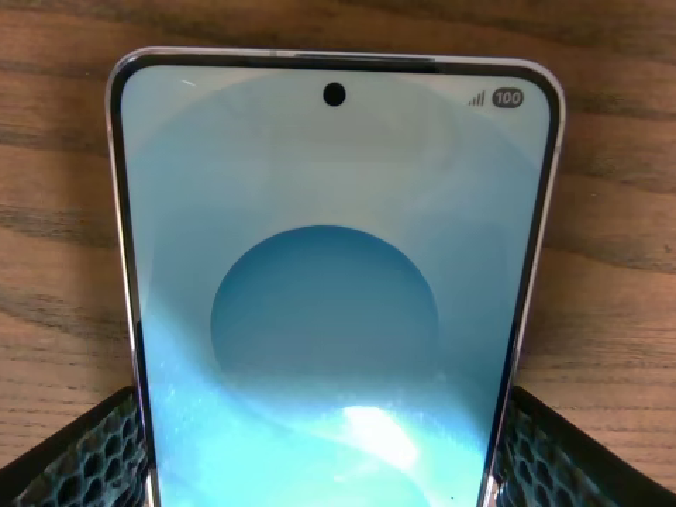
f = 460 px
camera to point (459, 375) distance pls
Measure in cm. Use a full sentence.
The range from the camera to point (459, 375) is 8.6 centimetres.

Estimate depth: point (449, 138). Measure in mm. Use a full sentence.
From where the picture was taken, point (449, 138) is about 72 millimetres away.

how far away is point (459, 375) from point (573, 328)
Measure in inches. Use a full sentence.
The real-world distance between point (573, 328) and point (459, 375) is approximately 1.0 inches.

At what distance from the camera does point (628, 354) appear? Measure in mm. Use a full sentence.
The depth of point (628, 354) is 95 millimetres.

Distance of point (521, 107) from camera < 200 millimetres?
yes

